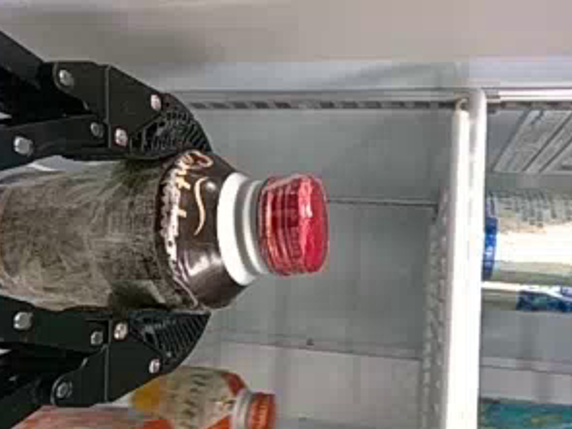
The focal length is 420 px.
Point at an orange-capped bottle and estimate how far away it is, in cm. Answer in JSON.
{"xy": [198, 396], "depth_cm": 37.4}
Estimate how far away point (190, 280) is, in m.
0.131
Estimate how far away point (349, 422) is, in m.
0.510
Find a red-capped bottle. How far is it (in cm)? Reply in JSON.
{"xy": [125, 233], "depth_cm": 13.0}
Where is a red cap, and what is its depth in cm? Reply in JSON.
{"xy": [293, 218], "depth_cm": 12.7}
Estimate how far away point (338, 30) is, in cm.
18.7
